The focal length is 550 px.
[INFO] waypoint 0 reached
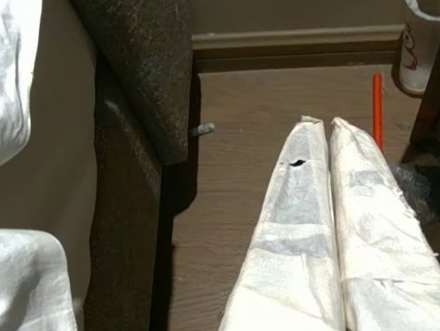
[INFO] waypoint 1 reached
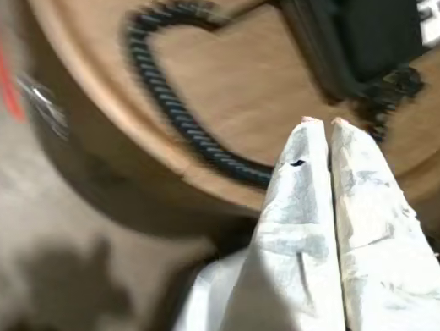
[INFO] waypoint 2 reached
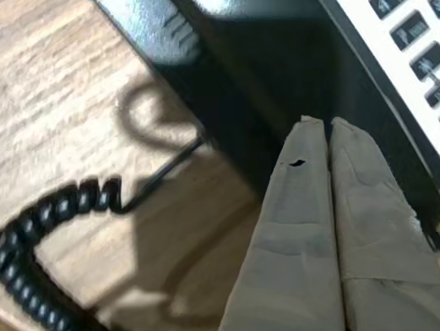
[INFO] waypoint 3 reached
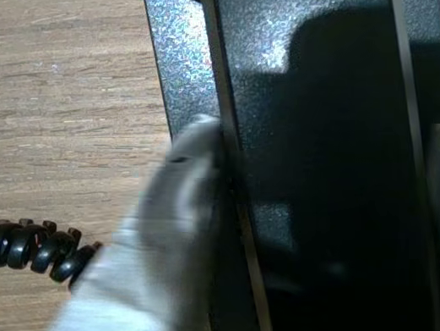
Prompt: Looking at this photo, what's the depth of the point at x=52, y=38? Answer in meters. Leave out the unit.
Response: 0.196

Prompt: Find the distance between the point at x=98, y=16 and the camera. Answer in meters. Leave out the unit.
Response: 0.193

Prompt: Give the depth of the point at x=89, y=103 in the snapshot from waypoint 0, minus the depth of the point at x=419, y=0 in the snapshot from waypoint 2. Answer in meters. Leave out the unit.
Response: 0.263

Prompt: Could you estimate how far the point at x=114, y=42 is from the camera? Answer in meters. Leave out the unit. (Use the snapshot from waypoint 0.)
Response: 0.483

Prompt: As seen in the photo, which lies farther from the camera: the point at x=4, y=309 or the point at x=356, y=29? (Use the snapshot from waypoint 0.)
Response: point at x=356, y=29

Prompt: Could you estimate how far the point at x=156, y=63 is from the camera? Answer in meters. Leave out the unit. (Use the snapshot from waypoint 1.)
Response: 0.325

